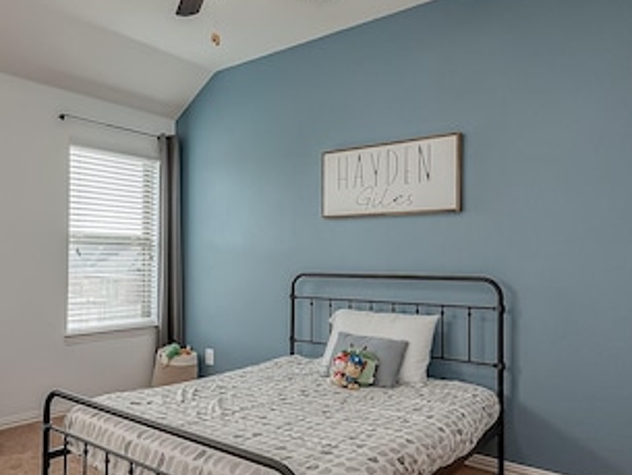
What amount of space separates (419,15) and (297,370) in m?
2.32

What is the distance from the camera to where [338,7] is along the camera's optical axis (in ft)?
12.6

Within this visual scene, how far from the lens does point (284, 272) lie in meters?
4.42

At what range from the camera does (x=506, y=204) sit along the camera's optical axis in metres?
3.61

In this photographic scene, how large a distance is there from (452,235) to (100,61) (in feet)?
8.76

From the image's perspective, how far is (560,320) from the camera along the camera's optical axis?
11.2ft

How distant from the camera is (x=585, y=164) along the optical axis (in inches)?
134

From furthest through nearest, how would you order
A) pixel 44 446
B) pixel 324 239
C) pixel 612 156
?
pixel 324 239 > pixel 612 156 > pixel 44 446

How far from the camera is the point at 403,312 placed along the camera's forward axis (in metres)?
3.93

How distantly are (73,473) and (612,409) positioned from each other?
285 centimetres

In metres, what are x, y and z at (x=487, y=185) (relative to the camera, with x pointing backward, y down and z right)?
(-3.66, -0.29, 0.94)

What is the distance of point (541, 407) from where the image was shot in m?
3.44

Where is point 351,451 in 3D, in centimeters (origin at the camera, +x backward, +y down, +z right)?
(-216, 78, 11)

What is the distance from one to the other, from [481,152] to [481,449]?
66.4 inches

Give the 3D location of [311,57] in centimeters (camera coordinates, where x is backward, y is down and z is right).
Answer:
(-435, -129, -7)

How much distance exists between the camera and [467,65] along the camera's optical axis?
3750 mm

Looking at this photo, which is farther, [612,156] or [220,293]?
[220,293]

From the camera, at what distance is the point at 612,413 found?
328 cm

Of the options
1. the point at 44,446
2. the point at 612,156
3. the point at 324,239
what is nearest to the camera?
the point at 44,446

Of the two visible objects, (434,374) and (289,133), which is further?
(289,133)

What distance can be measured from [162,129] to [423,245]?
249 cm

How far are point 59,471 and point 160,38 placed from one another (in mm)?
2932

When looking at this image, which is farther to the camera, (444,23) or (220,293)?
(220,293)
